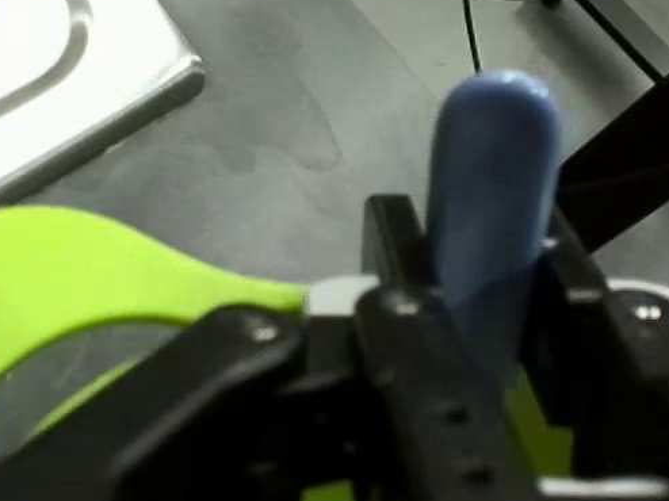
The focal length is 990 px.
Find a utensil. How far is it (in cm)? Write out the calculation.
Pixel: (496, 150)
Endpoints: (425, 211), (548, 233)
Span in the image = √((548 − 425)² + (233 − 211)²) = 125 px
Actual span ≈ 1.8 cm
Depth = focal length × actual span / span in the image = 990 × 1.8 / 125 = 14.3 cm
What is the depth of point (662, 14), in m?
1.783
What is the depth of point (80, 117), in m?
0.276
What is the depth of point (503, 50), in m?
1.610
